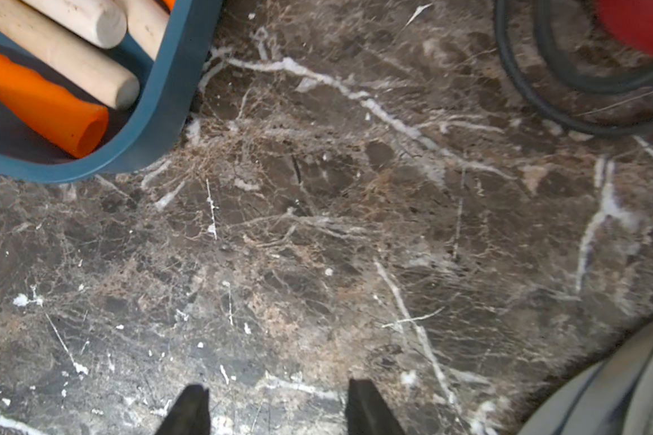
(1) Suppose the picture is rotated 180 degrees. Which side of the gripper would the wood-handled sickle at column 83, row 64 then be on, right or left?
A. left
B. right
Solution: B.
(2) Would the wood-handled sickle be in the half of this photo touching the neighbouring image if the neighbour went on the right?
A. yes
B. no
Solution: B.
